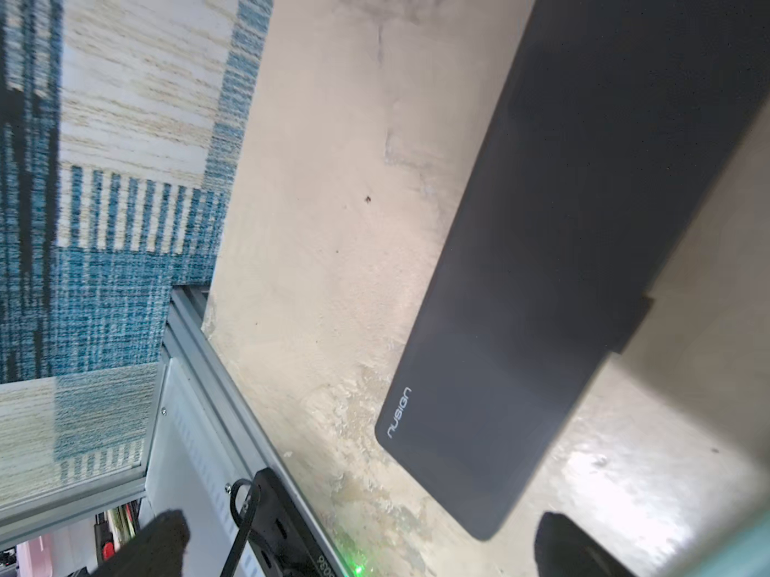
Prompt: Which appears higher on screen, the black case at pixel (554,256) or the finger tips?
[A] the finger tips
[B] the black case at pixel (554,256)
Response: B

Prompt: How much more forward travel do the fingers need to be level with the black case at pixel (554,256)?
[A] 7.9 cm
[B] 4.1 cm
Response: A

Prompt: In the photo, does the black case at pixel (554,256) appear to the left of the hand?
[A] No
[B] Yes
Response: A

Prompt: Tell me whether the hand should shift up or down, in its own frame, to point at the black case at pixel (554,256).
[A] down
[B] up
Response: B

